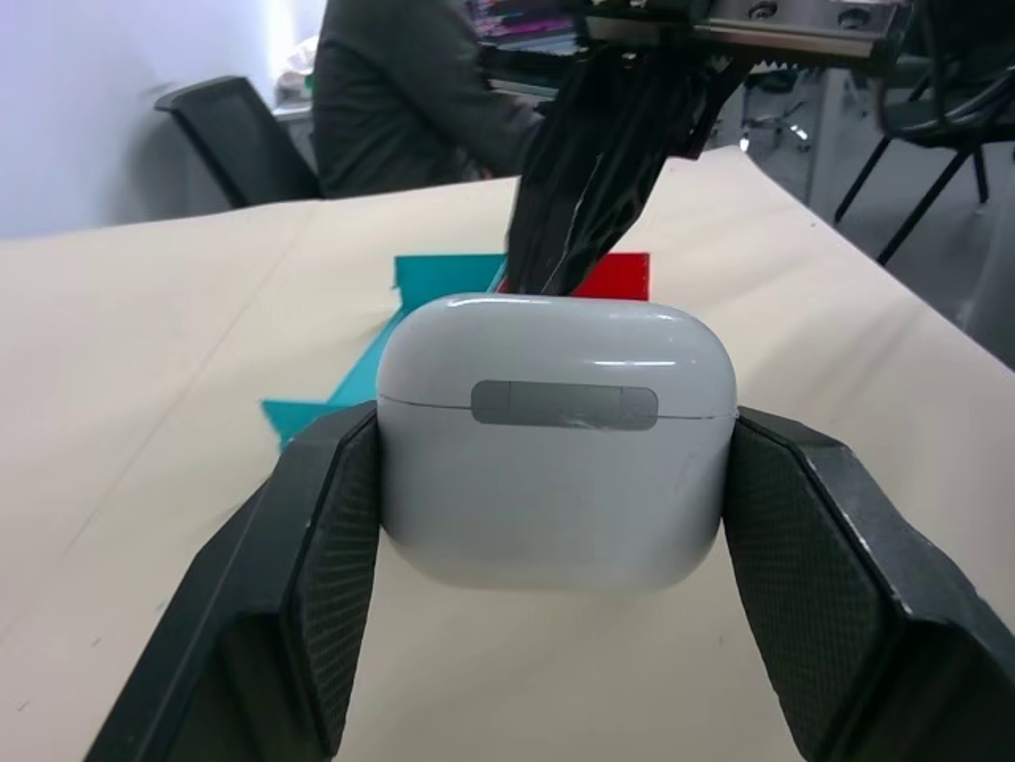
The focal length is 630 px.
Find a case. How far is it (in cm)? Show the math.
Position in the image: (555, 437)
Endpoints: (381, 437), (728, 448)
Apparent span = √((728 - 381)² + (448 - 437)²) = 347 px
Physical span ≈ 4.9 cm
Depth = focal length · physical span / apparent span = 630 · 4.9 / 347 = 8.9 cm
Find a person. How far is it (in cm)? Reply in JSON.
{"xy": [414, 94], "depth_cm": 90.1}
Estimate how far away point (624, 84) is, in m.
0.16
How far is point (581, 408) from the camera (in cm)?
8.5
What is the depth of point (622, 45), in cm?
15.7
